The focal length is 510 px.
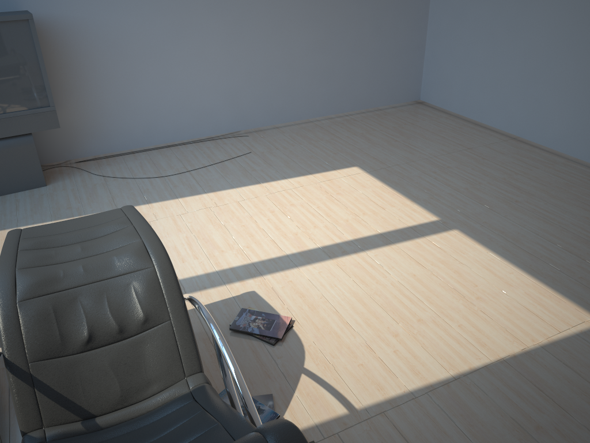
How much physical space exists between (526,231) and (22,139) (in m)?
4.21

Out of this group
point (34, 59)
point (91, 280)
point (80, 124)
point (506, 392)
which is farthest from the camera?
point (80, 124)

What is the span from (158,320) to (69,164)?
3.56 metres

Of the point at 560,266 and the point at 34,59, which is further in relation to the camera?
the point at 34,59

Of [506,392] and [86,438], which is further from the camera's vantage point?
[506,392]

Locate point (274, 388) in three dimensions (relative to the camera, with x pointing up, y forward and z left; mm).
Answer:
(-820, 2511, 101)

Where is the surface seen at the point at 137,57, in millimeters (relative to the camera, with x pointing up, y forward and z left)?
(1601, 4991, 1534)

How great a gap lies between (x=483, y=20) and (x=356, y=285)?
3838 millimetres

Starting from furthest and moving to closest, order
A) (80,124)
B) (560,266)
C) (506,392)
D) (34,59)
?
1. (80,124)
2. (34,59)
3. (560,266)
4. (506,392)

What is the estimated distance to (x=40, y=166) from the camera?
4.58 metres

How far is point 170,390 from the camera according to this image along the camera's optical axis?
204 cm

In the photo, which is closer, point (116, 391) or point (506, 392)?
point (116, 391)

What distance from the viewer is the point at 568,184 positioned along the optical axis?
14.8 ft

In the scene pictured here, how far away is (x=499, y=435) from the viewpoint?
2254mm

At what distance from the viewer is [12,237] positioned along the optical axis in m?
2.45

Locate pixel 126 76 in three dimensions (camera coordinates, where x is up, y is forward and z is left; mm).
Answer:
(1423, 5019, 1655)

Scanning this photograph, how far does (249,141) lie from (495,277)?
10.5 ft

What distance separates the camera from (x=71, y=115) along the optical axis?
4946 millimetres

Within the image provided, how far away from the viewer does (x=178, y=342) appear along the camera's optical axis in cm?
214

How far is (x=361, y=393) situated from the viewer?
247 cm

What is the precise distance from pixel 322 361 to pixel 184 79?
144 inches

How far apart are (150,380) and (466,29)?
531 centimetres

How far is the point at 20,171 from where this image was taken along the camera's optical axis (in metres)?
4.51
